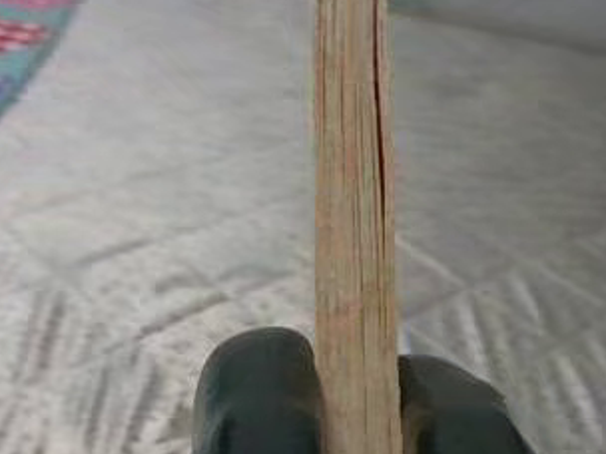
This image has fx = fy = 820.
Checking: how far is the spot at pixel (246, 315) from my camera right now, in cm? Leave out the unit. 64.2
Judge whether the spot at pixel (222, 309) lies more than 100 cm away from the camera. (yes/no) no
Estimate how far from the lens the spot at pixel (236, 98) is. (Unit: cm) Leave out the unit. 98.5
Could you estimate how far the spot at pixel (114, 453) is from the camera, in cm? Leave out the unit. 50.1
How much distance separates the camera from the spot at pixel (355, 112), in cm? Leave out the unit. 10.4
